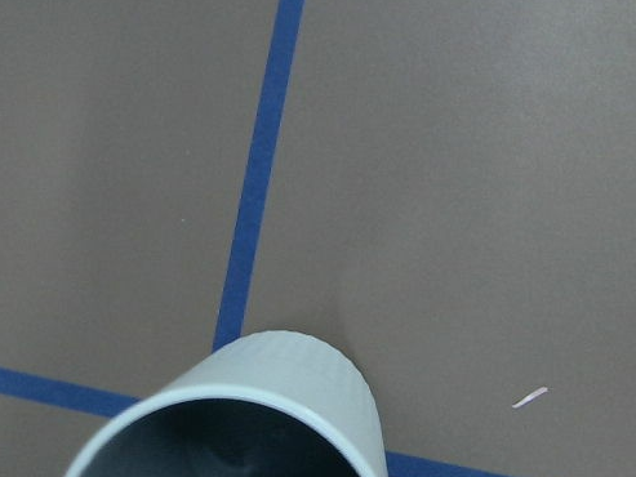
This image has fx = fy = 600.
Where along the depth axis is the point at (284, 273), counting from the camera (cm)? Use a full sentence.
The point at (284, 273) appears at a camera distance of 23.6 cm.
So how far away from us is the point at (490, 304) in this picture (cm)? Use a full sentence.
In camera coordinates, the point at (490, 304) has a depth of 23.3 cm.
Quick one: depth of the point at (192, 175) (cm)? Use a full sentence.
Seen from the camera, the point at (192, 175) lies at a depth of 23.8 cm.
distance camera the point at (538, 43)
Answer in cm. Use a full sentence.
The camera depth at the point at (538, 43) is 23.3 cm.
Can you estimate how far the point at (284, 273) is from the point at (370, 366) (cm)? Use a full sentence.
Taking depth into account, the point at (370, 366) and the point at (284, 273) are 5.0 cm apart.
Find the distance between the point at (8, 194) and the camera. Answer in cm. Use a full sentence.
The point at (8, 194) sits 24.1 cm from the camera.
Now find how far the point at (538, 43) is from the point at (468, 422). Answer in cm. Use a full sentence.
The distance of the point at (468, 422) from the point at (538, 43) is about 15.2 cm.
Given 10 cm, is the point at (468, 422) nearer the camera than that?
Nope
